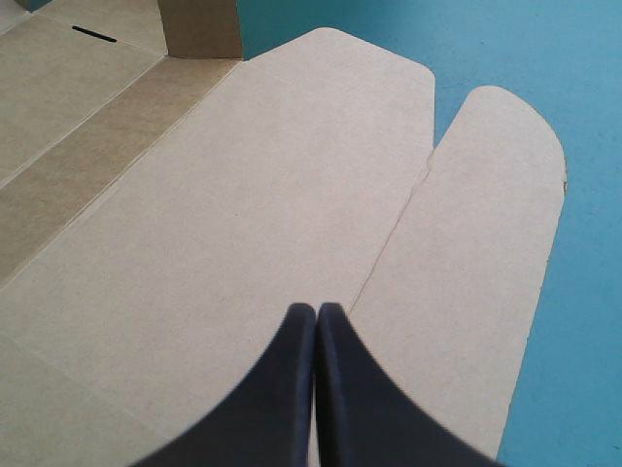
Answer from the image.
[request] Guess how far the lid near 243,195 is from the lens. (in inches) Answer in JSON.
[reply] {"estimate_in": 14}
[request] Could you estimate how far pixel 21,349 is from the camera? (in inches) Answer in JSON.
[reply] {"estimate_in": 11}
[request] Of pixel 170,453 and pixel 170,377, which is a longer way from the camera? Answer in JSON.
[reply] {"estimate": "pixel 170,377"}
[request] Depth of pixel 173,63 from the viewer? (in inches) Answer in JSON.
[reply] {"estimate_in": 18}
[request] What's the z-distance of pixel 570,202 from the camera? (in inches) Answer in JSON.
[reply] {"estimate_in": 14}
[request] How far back from the lens is pixel 102,272? (in inches) Answer in JSON.
[reply] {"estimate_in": 12}
[request] Report the depth value at pixel 591,210. (in inches) Answer in JSON.
[reply] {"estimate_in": 14}
